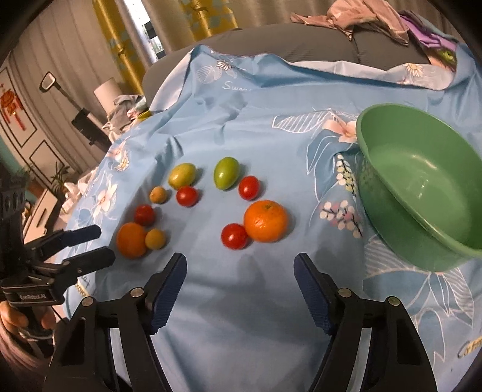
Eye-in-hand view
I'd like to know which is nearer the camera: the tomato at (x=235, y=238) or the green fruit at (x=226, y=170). Looks like the tomato.
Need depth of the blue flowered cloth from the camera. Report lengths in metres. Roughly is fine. It's roughly 0.12 m from the lens.
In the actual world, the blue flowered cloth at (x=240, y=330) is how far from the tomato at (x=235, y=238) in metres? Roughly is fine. The distance is about 0.08 m.
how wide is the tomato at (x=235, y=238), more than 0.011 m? Yes.
